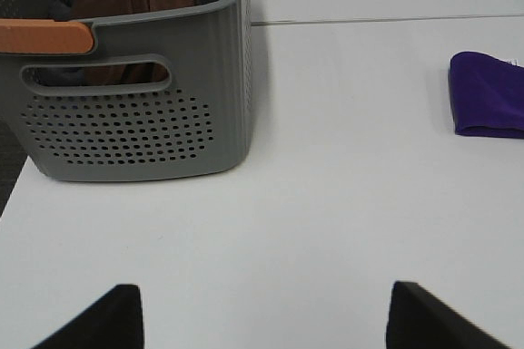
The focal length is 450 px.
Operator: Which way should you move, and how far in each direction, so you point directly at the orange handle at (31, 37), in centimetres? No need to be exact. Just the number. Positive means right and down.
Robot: -16, -6
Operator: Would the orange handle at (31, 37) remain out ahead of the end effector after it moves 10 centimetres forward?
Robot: yes
